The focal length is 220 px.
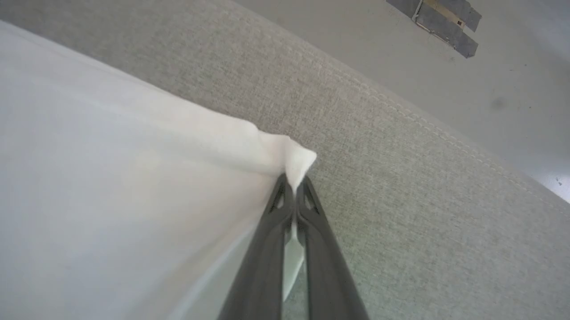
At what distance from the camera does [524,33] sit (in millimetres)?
515
